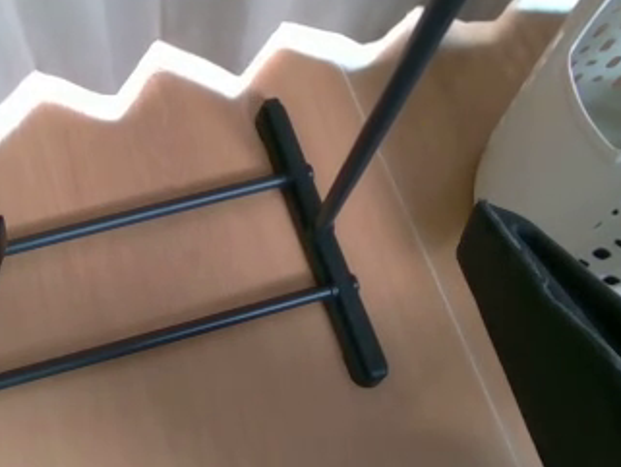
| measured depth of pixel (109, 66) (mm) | 778 |
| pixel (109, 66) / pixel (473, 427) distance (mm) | 629 |
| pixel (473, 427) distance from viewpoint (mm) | 800 |
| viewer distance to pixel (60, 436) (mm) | 688 |
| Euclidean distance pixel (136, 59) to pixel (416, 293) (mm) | 481 |
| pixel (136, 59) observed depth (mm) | 827 |
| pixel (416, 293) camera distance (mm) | 861 |
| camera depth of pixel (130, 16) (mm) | 753 |
